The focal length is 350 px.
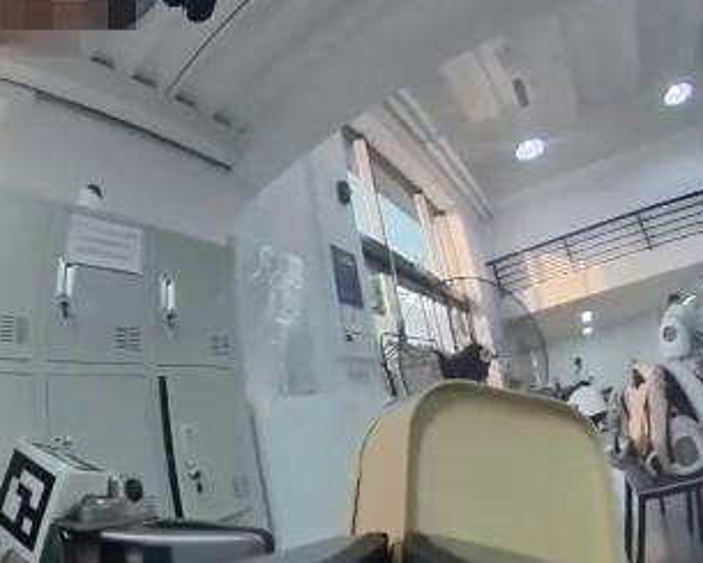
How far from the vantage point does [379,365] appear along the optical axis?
97.45 inches

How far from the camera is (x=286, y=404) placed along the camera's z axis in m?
1.148

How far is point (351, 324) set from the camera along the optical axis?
2.411m

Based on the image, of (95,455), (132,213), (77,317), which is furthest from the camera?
(132,213)

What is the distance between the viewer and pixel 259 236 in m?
2.062

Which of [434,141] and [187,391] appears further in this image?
[434,141]

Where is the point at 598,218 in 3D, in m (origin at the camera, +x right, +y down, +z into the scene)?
(4.033, -1.250, 5.077)

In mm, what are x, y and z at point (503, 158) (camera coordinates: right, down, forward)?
(2470, -2162, 5568)

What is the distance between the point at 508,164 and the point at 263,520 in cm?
625.8

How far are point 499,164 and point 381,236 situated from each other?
3.142m

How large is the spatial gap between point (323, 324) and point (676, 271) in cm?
553.2

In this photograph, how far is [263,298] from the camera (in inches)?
60.30

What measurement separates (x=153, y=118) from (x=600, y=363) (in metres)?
6.448

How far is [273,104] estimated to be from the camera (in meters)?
1.952

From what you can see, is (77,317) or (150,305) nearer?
(77,317)

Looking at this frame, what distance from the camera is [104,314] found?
0.860m

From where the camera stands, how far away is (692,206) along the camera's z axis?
162.11 inches
